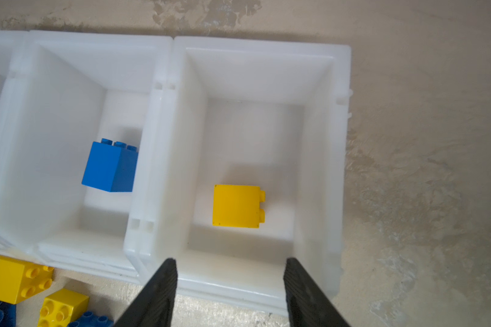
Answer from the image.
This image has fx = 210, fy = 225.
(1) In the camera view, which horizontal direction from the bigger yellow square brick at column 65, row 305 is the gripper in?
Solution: Right
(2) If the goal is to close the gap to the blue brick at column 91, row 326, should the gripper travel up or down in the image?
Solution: Down
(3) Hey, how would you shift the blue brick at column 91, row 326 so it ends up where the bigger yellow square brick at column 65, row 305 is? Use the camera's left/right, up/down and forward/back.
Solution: 2.8cm to the left, 1.5cm up and 0.5cm forward
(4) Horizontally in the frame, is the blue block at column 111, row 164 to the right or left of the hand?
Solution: Left
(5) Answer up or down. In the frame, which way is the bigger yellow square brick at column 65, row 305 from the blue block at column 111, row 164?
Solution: Down
